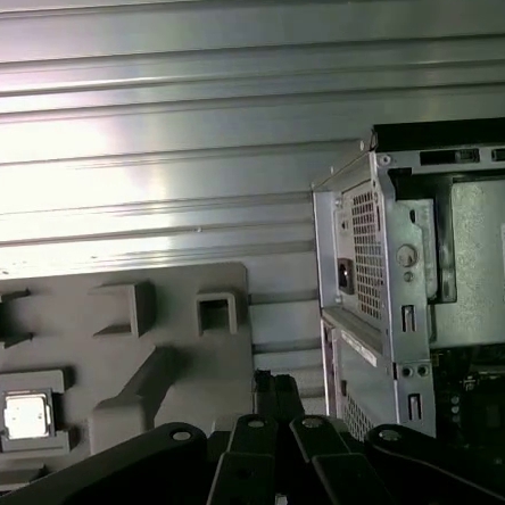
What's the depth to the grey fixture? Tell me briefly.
About 35.6 centimetres.
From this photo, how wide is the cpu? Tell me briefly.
Something like 3.5 centimetres.
